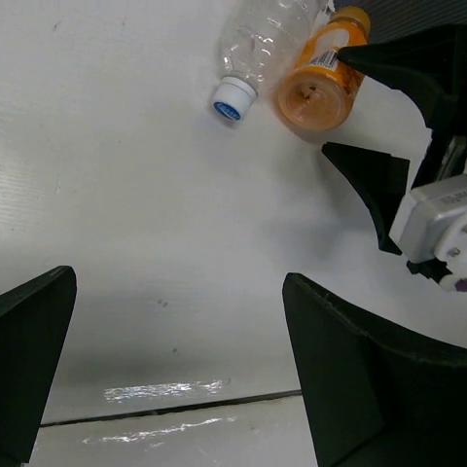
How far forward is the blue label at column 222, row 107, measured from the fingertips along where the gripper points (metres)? Around 0.192 metres
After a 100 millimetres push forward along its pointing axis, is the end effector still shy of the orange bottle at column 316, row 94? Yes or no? Yes
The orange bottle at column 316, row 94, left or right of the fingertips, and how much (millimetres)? 107 millimetres right
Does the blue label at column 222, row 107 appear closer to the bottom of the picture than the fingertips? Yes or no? No
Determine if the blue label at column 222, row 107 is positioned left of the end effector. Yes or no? No
